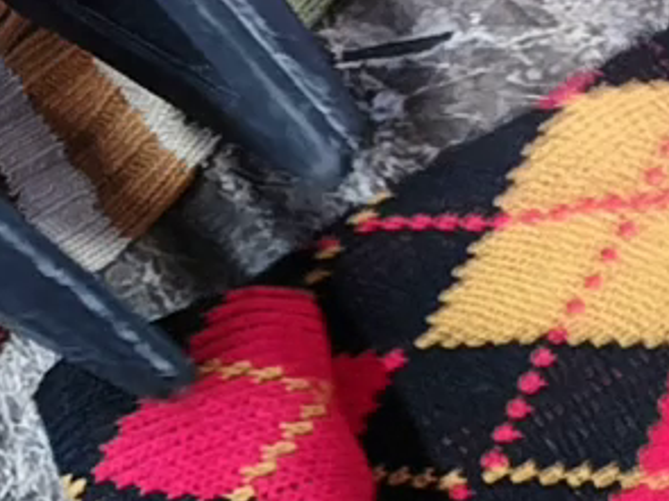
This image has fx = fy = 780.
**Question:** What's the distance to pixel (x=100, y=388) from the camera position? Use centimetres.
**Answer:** I'd say 9 centimetres.

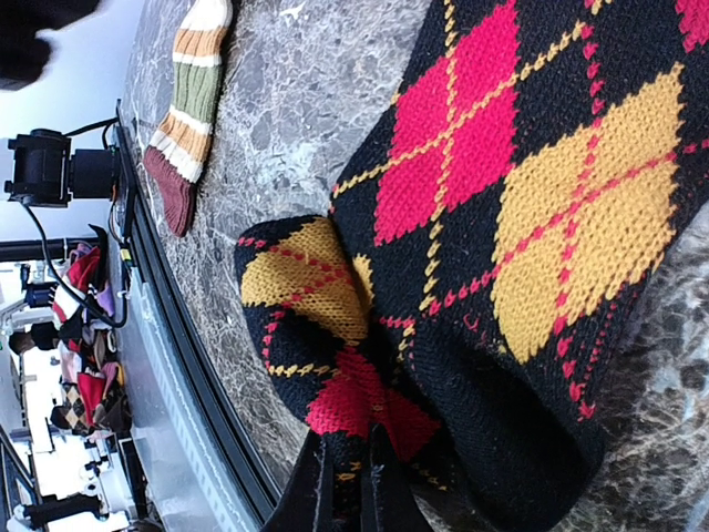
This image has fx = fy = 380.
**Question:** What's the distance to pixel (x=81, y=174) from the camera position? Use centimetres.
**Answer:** I'd say 36 centimetres.

